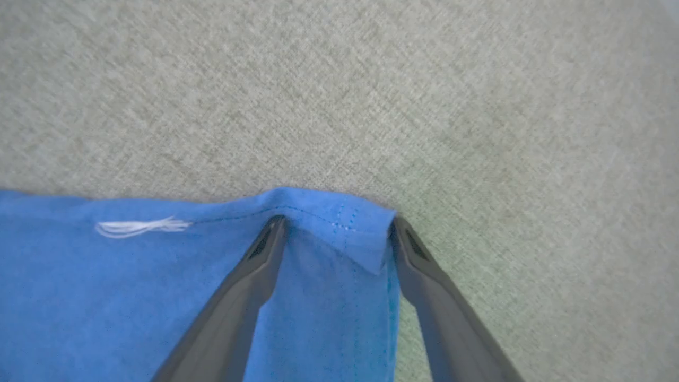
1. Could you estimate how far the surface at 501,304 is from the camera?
115 mm
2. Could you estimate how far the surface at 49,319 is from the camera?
86 mm
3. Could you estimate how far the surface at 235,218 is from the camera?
95 mm
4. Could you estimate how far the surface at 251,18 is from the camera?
90 mm
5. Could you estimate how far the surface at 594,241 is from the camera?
115 mm
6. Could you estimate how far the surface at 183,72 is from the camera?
91 mm
